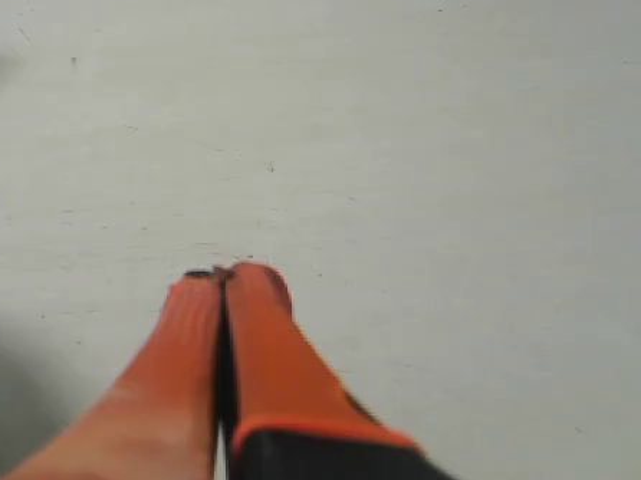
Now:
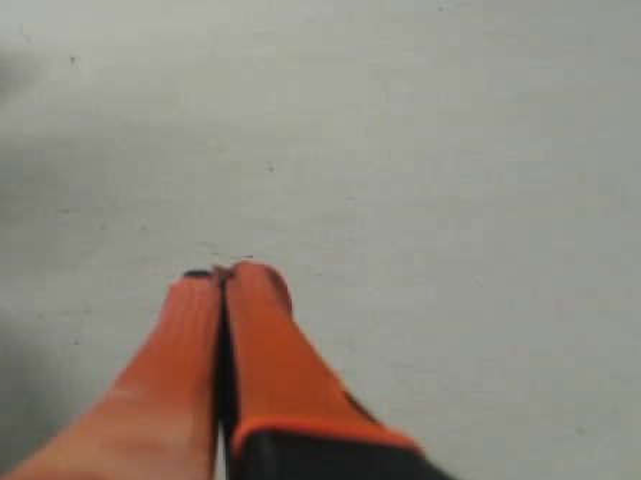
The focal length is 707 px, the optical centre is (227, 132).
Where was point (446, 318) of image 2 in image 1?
[446, 317]
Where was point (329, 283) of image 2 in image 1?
[330, 283]
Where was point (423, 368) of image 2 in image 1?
[423, 367]
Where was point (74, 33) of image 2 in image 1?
[74, 35]
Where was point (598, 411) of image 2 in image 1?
[598, 410]
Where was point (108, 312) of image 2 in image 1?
[109, 312]
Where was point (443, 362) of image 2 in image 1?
[443, 362]
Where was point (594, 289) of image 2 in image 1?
[593, 289]
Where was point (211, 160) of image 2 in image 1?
[212, 160]
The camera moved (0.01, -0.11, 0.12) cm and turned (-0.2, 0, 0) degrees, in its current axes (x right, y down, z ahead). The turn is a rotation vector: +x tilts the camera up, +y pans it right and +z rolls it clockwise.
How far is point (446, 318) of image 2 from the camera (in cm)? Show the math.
In image 1: (446, 317)
Lens distortion: small
With the camera's turn undone = (446, 317) rotated by (0.2, 0, 0) degrees = (446, 314)
Parallax in y = 314 − 318 = -4 px, too small to triangulate
Depth ≈ 31.9 cm
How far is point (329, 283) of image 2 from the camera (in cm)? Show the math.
In image 1: (330, 283)
Lens distortion: small
With the camera's turn undone = (330, 283) rotated by (0.2, 0, 0) degrees = (330, 280)
Parallax in y = 280 − 283 = -3 px, too small to triangulate
Depth ≈ 33.6 cm
